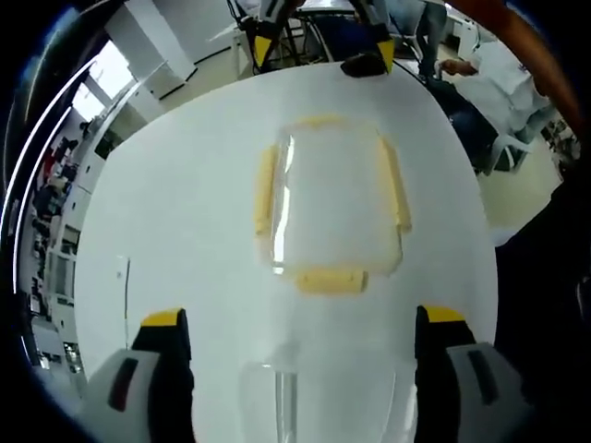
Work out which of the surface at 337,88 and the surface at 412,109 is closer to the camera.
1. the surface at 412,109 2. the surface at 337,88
1
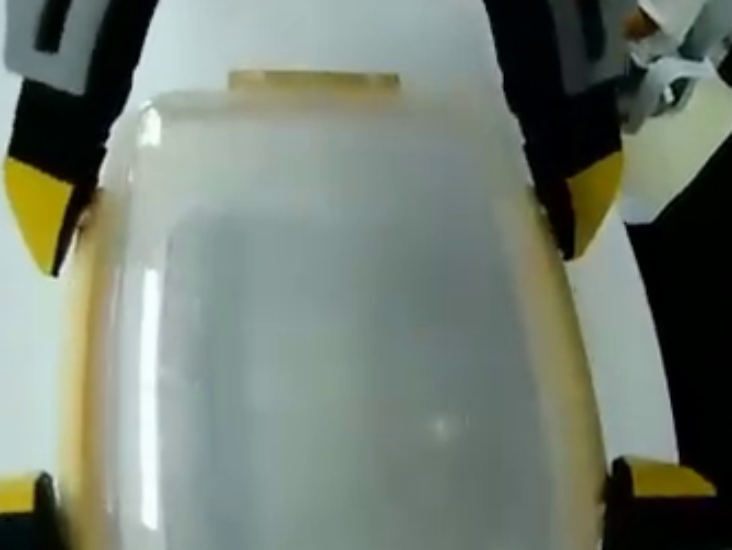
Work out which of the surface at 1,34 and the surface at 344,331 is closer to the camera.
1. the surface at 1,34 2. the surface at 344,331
2
